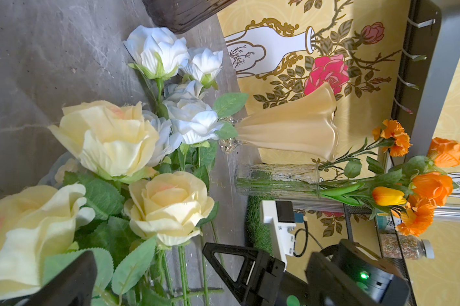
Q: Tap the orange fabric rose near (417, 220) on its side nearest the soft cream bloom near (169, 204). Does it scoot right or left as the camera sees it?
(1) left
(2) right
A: 2
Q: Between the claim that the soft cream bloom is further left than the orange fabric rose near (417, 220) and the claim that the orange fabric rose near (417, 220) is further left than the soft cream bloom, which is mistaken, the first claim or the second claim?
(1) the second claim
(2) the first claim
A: 1
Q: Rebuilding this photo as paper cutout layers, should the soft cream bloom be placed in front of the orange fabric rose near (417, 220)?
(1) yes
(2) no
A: 1
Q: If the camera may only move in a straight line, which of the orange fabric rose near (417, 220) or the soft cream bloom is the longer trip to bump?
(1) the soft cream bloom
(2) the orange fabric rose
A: 2
